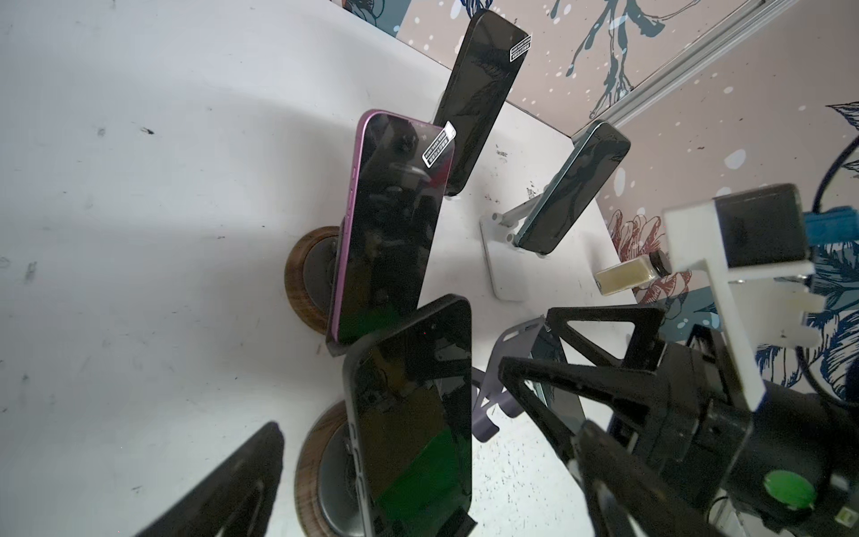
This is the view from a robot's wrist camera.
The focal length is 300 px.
- What's the lateral misalignment of the black phone near x=407, y=366 relative to the jaws in inches?
= left: 0.3
- Figure out whether the purple phone near x=404, y=150 lies left or right of the hand.
= left
- how much further does the gripper need to advance to be level with the purple phone near x=404, y=150
Use inches.
= 5.0
- What forward advance puts the fingertips level with the black phone near x=407, y=366 in inches?
= 1.4
- Teleop question: on the wrist feed, do I drive up or down to aim at the purple phone near x=404, y=150?
= up
